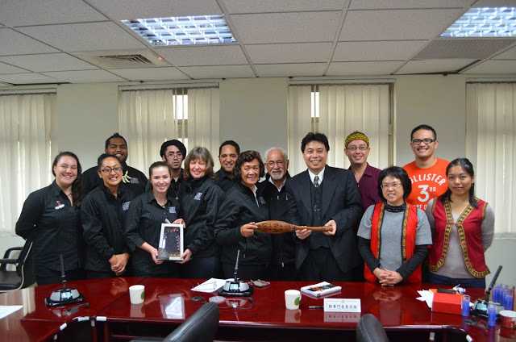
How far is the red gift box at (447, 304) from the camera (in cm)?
188.1
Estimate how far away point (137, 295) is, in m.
2.031
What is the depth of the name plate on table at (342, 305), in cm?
189.8
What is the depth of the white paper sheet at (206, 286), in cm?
228.5
